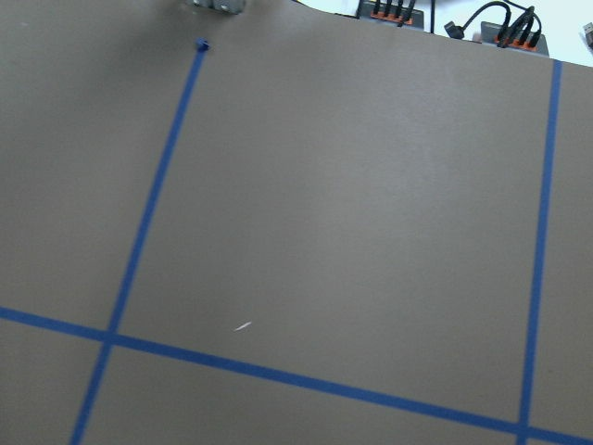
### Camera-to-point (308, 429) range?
About 14.3 in

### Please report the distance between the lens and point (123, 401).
About 14.3 in

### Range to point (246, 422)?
About 14.3 in

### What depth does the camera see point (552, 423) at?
About 14.7 in

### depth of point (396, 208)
About 16.2 in

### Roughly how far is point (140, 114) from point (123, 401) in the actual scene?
About 10.4 in

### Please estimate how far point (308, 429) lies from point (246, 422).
About 2.1 in

